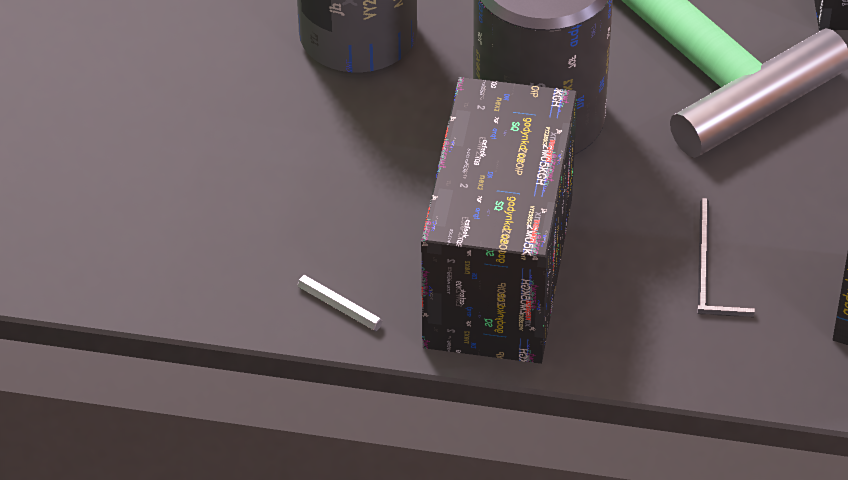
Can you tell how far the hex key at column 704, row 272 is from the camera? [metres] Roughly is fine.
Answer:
1.4
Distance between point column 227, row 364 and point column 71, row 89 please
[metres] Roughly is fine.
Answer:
0.2
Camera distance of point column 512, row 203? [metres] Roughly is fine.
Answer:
1.3
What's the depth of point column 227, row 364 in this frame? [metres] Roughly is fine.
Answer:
1.4
